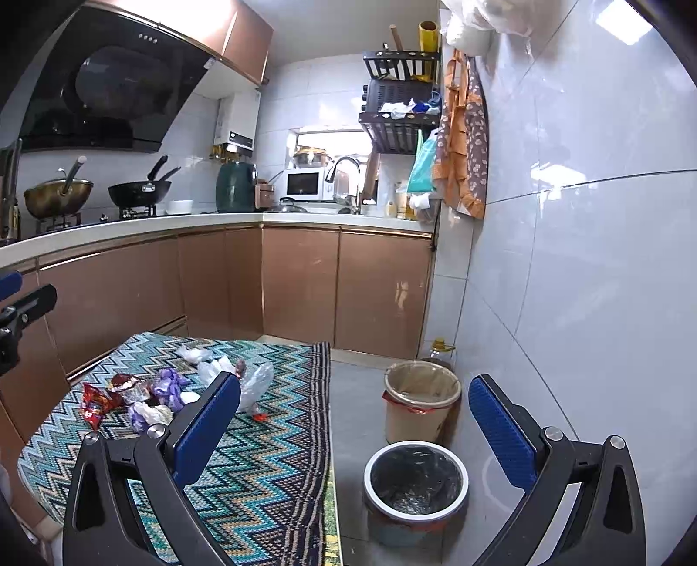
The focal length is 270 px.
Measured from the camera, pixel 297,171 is 176.7 centimetres away.
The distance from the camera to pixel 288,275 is 140.5 centimetres.
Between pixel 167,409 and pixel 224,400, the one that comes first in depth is pixel 224,400.
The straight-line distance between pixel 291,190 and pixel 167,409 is 175.3 centimetres.
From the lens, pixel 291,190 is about 180.2 centimetres away.
